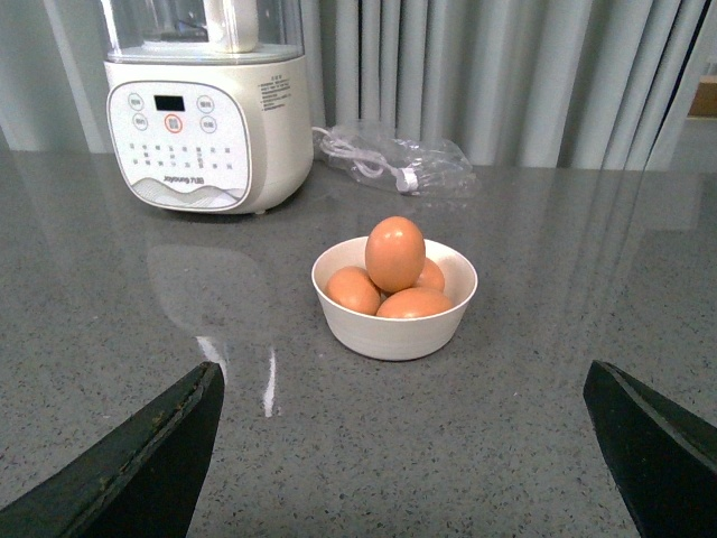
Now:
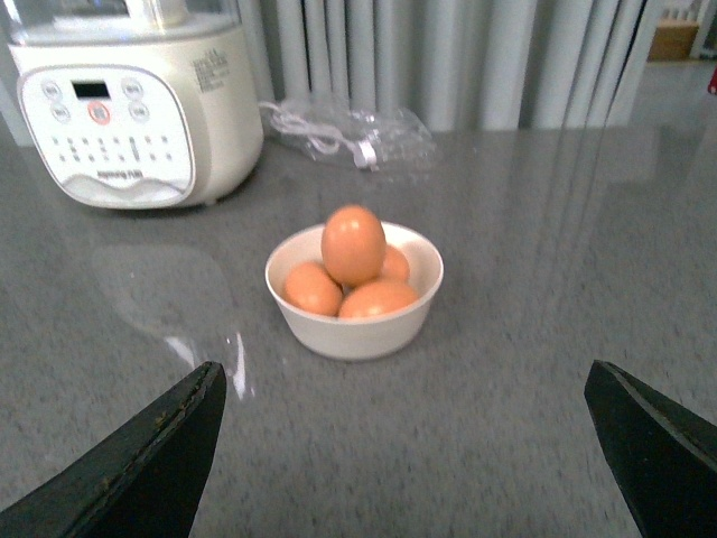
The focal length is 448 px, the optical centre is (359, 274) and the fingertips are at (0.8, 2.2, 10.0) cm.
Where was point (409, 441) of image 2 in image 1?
[434, 435]
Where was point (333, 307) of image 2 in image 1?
[371, 308]
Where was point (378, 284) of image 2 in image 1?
[415, 291]
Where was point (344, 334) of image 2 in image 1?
[380, 332]
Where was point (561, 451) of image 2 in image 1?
[582, 460]
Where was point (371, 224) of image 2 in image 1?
[413, 234]
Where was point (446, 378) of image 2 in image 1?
[473, 384]
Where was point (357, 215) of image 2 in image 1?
[401, 225]
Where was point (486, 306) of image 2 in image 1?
[516, 324]
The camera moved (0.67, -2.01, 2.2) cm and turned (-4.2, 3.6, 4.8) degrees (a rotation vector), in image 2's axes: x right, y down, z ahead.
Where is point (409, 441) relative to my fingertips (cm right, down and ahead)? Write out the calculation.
Same point in image 1: (434, 435)
Lens distortion: small
With the camera's turn undone = (434, 435) rotated by (4.2, -3.6, -4.8) degrees = (415, 392)
Shift in y = 392 - 441 = -49 px
Pixels from centre = 392 - 274 = 118 px
Depth = (focal length × move down - pixels from centre × move ahead) / shift = (448 × (-2.01) - 118 × 2.2) / (-49) = (-900.48 - 259.6) / (-49) = -1160.08 / (-49) = 23.7 cm
Right of the camera = (x - centre x) × depth / focal length = (409 - 359) × 23.7 / 448 = 2.6 cm
Down from the camera = (y - centre y) × depth / focal length = (441 - 274) × 23.7 / 448 = 8.8 cm
Offset = (right, down, depth) - fingertips = (2.6, 8.8, 23.7) - (0.8, 2.2, 10.0) = (1.8, 6.6, 13.7) cm
Would closing now pinch that exact spot? no
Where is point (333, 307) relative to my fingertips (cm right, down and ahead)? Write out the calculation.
Same point in image 1: (371, 308)
Lens distortion: small
With the camera's turn undone = (371, 308) rotated by (4.2, -3.6, -4.8) degrees = (344, 275)
Shift in y = 275 - 307 = -32 px
Pixels from centre = 275 - 274 = 1 px
Depth = (focal length × move down - pixels from centre × move ahead) / shift = (448 × (-2.01) - 1 × 2.2) / (-32) = (-900.48 - 2.2) / (-32) = -902.68 / (-32) = 28.2 cm
Right of the camera = (x - centre x) × depth / focal length = (333 - 359) × 28.2 / 448 = -1.6 cm
Down from the camera = (y - centre y) × depth / focal length = (307 - 274) × 28.2 / 448 = 2.1 cm
Offset = (right, down, depth) - fingertips = (-1.6, 2.1, 28.2) - (0.8, 2.2, 10.0) = (-2.4, -0.1, 18.2) cm
Would closing now pinch that exact spot? no
